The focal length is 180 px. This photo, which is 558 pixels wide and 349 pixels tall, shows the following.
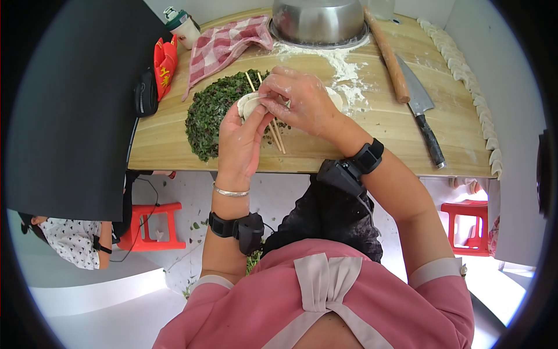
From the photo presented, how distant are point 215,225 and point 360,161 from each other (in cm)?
24.0

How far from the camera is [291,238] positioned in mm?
452

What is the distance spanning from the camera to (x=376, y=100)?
1.002 feet

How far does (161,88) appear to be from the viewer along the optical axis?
0.39 metres

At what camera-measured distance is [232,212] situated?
269mm

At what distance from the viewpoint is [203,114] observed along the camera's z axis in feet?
1.07

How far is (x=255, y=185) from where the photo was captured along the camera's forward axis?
107.2 centimetres

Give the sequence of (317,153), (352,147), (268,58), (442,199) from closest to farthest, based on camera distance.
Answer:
(352,147), (317,153), (268,58), (442,199)

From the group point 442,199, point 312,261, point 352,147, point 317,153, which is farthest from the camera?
point 442,199

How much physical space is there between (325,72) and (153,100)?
0.48 metres

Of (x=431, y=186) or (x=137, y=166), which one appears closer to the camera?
(x=137, y=166)

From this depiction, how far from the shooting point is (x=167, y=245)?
95.3cm

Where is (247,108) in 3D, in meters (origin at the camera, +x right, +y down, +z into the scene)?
(-0.046, -0.098, 0.253)

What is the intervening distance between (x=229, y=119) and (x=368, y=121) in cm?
25.3

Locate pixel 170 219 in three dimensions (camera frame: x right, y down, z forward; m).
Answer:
(-0.713, 0.298, 1.009)

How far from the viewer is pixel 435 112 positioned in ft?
0.87

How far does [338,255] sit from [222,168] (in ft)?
0.92

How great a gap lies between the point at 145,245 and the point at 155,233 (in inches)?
17.79

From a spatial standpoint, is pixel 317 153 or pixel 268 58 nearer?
pixel 317 153

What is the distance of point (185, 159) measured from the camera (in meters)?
0.37

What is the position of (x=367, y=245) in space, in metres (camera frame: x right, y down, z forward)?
(0.228, 0.180, 0.391)

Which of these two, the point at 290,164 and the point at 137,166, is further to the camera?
the point at 137,166

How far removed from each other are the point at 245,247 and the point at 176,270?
51.42 inches
